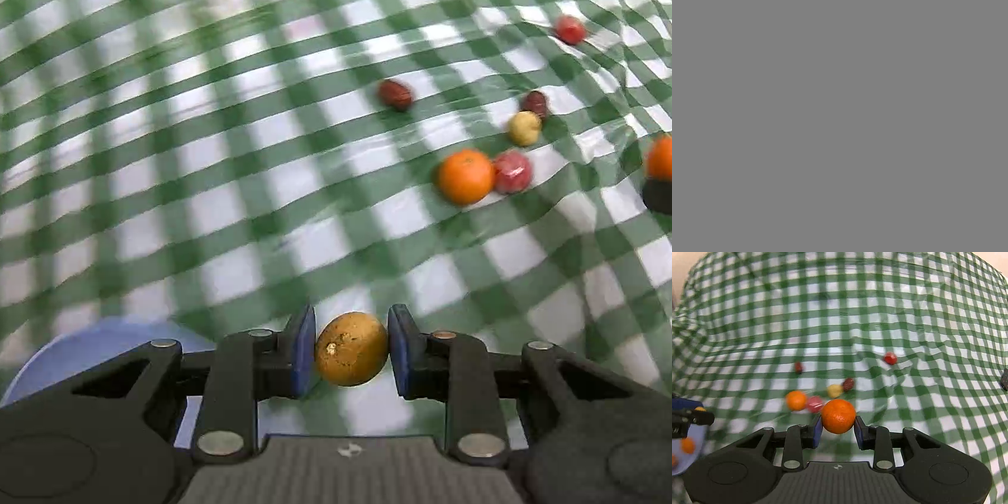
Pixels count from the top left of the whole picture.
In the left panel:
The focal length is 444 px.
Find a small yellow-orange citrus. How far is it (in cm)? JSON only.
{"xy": [351, 348], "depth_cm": 12.4}
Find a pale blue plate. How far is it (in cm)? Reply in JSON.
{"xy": [87, 348], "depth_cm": 23.4}
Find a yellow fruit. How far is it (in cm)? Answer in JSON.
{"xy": [524, 127], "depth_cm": 32.7}
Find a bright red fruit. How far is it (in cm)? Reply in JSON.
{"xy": [569, 29], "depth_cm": 39.6}
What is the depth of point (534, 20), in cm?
42.0
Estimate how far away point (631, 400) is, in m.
0.065
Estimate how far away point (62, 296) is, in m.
0.273
